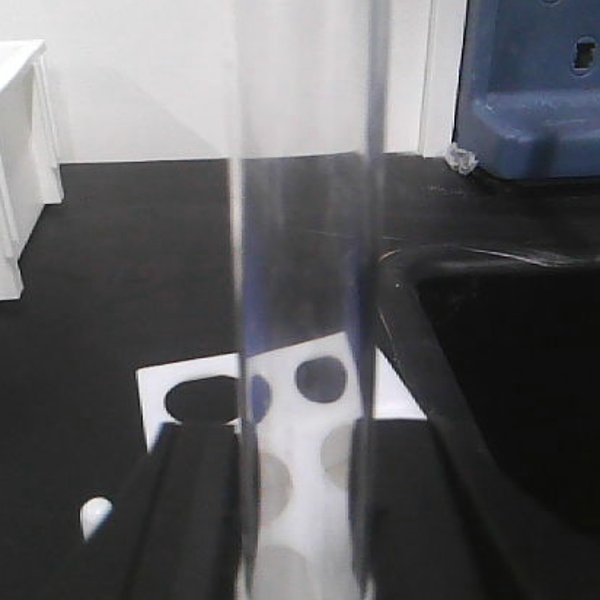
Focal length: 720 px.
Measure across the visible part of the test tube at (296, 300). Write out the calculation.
Actual span ≈ 1.8 cm
Endpoints: (237, 300), (373, 301)
Span in the image = sqrt((373 - 237)^2 + (301 - 300)^2) = 136 px
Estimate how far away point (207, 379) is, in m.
0.199
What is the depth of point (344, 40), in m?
0.085
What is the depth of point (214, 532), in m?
0.084
